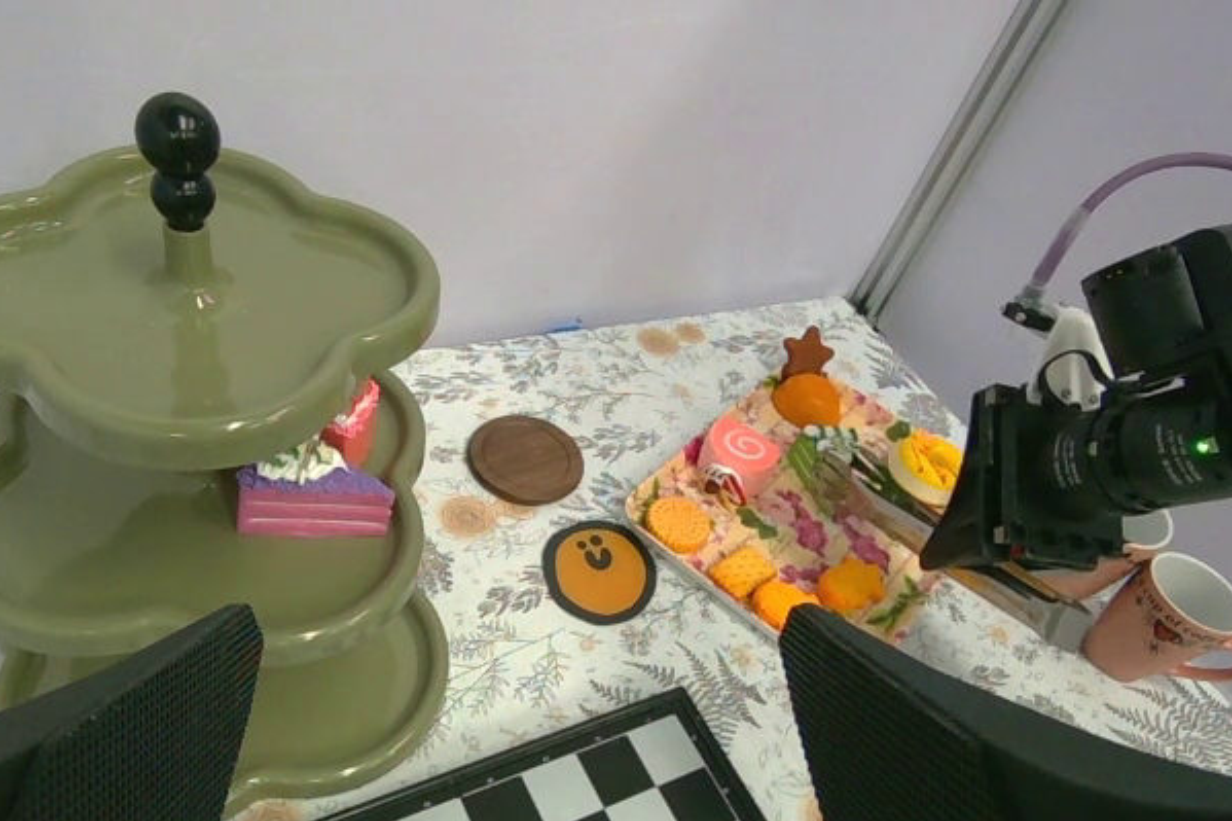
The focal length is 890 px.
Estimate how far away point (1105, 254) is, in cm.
75.3
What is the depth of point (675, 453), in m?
0.722
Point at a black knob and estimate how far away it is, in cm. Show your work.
Location: (177, 155)
Endpoints: (165, 94), (203, 224)
Apparent size = √((203 − 165)² + (224 − 94)²) = 135 px
Actual size ≈ 4.7 cm
Distance from the camera = focal length × actual size / apparent size = 890 × 4.7 / 135 = 31.0 cm
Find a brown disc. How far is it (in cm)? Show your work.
Location: (525, 457)
Endpoints: (465, 459), (583, 459)
Apparent size = 583 − 465 = 118 px
Actual size ≈ 9.2 cm
Distance from the camera = focal length × actual size / apparent size = 890 × 9.2 / 118 = 69.4 cm
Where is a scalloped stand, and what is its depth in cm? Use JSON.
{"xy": [173, 309], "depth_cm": 35.2}
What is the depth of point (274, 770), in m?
0.471
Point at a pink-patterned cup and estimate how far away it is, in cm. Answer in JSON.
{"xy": [1173, 618], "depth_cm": 59.7}
